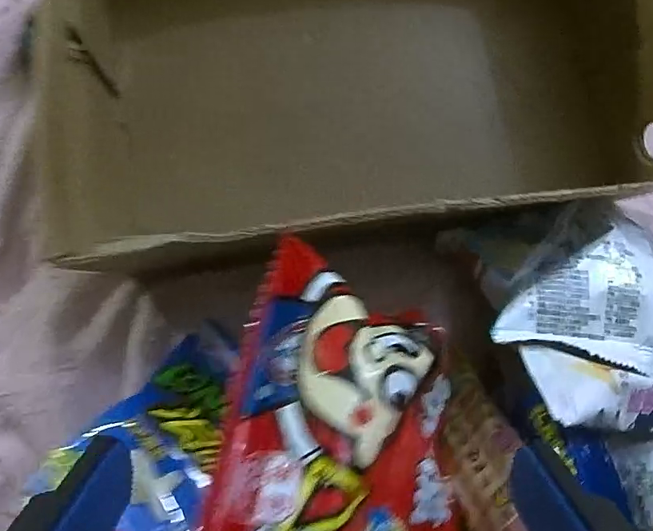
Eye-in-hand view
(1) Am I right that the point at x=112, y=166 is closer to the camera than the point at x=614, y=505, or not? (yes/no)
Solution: no
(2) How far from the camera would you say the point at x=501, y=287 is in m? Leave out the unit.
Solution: 0.194
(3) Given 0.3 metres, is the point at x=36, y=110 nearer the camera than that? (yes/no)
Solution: yes
